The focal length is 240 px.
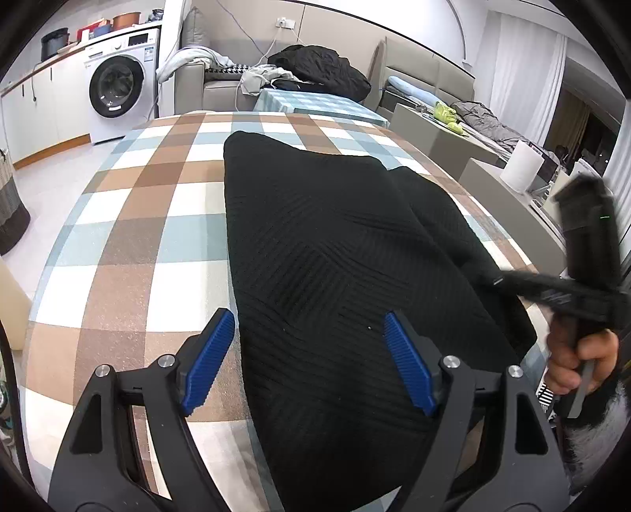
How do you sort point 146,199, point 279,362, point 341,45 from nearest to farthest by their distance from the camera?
point 279,362, point 146,199, point 341,45

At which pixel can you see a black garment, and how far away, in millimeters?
[327,256], 222 millimeters

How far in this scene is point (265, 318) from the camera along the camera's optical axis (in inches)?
6.61

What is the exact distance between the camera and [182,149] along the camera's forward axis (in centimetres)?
38.6

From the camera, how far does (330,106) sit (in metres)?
1.290

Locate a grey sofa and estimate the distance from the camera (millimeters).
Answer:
(221, 85), 1443 millimeters

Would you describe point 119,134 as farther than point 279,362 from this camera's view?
Yes

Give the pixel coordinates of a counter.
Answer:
(47,65)

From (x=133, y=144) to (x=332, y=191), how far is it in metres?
0.435

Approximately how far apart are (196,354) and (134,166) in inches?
15.81

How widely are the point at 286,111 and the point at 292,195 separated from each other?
1.102m

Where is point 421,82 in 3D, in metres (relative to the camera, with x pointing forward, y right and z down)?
(2.478, 1.528, -2.259)

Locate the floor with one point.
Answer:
[43, 189]

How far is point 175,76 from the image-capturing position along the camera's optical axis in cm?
123.2

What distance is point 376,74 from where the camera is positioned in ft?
7.763

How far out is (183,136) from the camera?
427mm

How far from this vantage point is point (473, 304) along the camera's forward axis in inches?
7.94

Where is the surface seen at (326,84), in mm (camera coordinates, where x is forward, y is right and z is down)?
(1612, 141, -1293)

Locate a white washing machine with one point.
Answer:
(118,85)

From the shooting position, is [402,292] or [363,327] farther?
[402,292]

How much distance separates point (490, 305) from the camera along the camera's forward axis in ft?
0.755

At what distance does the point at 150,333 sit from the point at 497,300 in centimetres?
37.4
